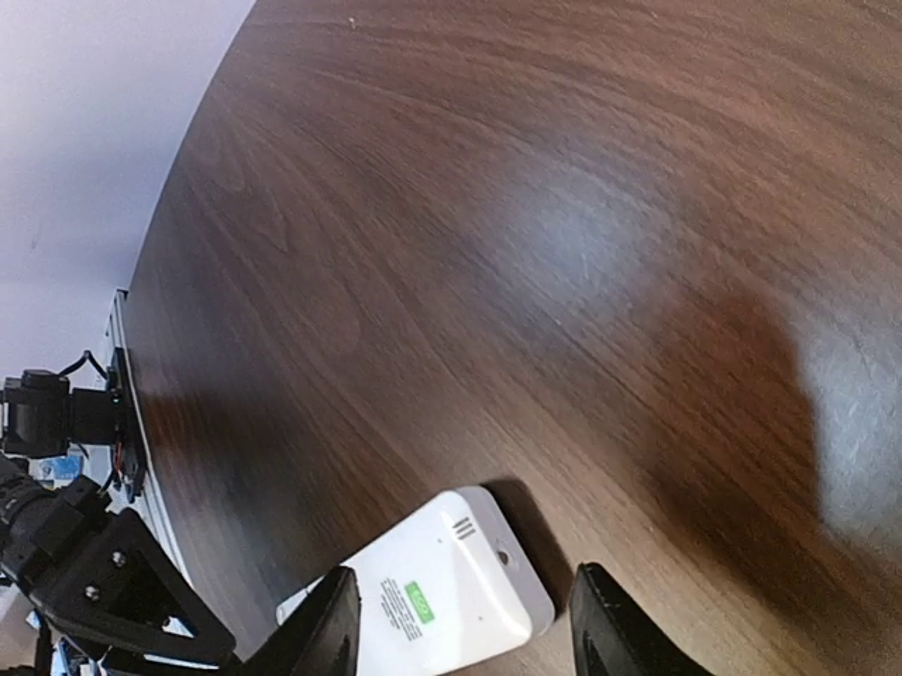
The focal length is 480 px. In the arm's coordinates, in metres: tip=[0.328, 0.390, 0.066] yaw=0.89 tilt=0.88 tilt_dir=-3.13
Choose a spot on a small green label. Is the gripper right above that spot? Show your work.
Small green label: at (417, 599)
Spot straight below the gripper: (573, 544)
Error right in the image ≈ -0.048 m
Error up in the image ≈ -0.021 m
Image right, in the arm's axes = (cos(yaw), sin(yaw)) = (cos(0.89), sin(0.89)) = (0.629, 0.777)
Image up, in the arm's axes = (-sin(yaw), cos(yaw)) = (-0.777, 0.629)
Move = error right × image right + error up × image up = -0.048 × (0.629, 0.777) + (-0.021) × (-0.777, 0.629) = (-0.014, -0.051) m
Target = tip + move = (0.328, 0.390) + (-0.014, -0.051) = (0.314, 0.339) m
Length of the move = √((-0.014)² + (-0.051)²) = 0.053 m
Lined up (within 0.02 m)? 0.053 ≥ 0.02, so no
